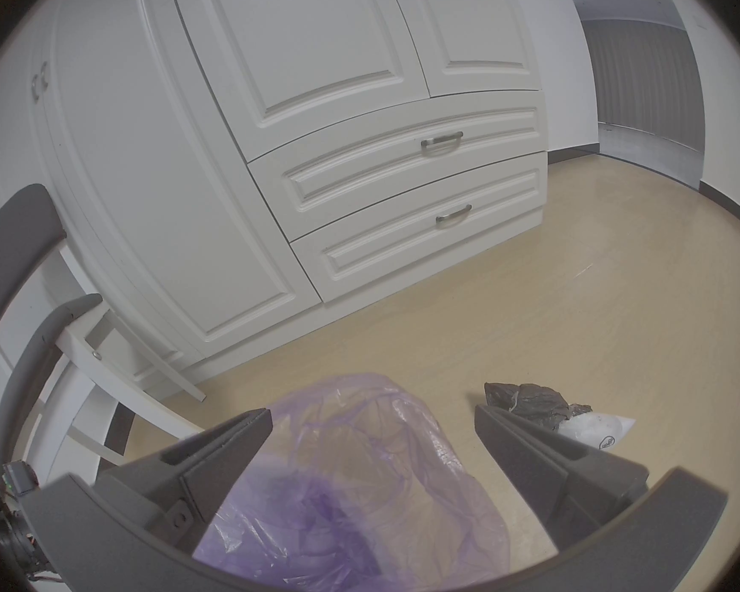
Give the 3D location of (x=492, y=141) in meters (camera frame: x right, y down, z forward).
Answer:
(0.308, -0.389, 0.442)

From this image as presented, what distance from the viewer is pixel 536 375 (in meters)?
0.33

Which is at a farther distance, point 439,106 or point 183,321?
point 183,321

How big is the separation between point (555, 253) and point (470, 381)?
0.49m

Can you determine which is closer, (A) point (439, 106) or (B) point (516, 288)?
(A) point (439, 106)

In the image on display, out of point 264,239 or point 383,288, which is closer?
point 264,239

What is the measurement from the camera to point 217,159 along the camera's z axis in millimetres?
320

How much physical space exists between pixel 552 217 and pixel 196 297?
1.18 meters

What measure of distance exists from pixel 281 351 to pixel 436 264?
0.51 meters

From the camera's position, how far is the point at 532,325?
0.41 metres

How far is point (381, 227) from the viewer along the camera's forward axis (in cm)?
49.8

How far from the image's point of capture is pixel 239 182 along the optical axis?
1.173 feet

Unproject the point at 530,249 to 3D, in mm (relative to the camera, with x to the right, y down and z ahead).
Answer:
(493, -145, 582)

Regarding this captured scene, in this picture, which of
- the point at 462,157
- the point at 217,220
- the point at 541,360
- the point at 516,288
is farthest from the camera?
the point at 516,288

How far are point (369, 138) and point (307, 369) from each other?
53.8 centimetres

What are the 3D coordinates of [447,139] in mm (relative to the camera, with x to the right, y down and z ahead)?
(166, -337, 402)

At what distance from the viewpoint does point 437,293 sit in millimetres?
580

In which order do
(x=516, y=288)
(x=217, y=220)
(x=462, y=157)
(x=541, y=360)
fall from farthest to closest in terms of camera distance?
(x=516, y=288), (x=462, y=157), (x=217, y=220), (x=541, y=360)

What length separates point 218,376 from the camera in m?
0.60

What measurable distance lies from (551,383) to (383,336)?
0.37 metres

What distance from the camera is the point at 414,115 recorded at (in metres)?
0.38

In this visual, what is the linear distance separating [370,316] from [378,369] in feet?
0.56

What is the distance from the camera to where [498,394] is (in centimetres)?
27.5
